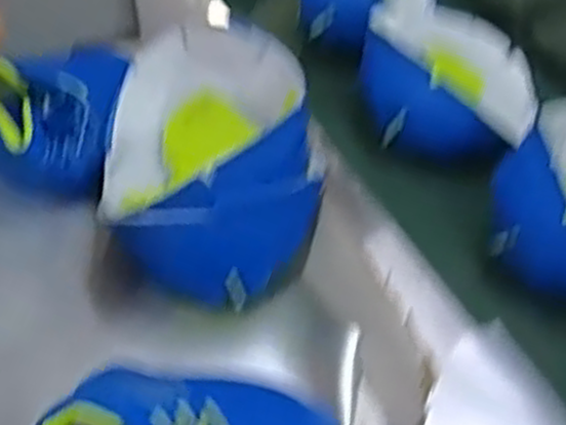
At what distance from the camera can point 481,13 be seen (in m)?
0.928

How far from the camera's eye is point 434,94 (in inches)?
30.13

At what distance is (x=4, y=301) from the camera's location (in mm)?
624

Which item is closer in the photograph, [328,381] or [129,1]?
[328,381]

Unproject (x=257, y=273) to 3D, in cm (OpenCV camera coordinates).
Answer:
(-1.9, 4.5, 61.2)

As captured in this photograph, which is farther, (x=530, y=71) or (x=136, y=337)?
(x=530, y=71)

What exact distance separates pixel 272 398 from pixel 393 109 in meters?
0.331

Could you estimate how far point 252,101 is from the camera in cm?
65.3

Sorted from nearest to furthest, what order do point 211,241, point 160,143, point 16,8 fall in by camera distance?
point 211,241 → point 160,143 → point 16,8

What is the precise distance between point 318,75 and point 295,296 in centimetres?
31.5

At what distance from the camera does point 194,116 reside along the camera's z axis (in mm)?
669

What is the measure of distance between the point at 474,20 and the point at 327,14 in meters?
0.183

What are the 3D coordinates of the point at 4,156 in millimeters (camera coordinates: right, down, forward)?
(-225, -45, 678)

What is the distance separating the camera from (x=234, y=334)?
640 mm

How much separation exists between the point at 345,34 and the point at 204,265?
1.232 ft

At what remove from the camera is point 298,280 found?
0.649 metres

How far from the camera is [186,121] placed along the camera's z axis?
26.38 inches

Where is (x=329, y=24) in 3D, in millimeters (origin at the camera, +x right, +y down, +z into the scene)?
(50, -199, 868)

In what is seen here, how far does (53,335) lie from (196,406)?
0.158 meters

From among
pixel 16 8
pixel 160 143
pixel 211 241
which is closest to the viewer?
pixel 211 241

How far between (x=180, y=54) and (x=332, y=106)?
209 mm

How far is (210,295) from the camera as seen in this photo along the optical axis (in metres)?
0.619

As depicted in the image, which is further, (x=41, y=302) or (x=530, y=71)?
(x=530, y=71)
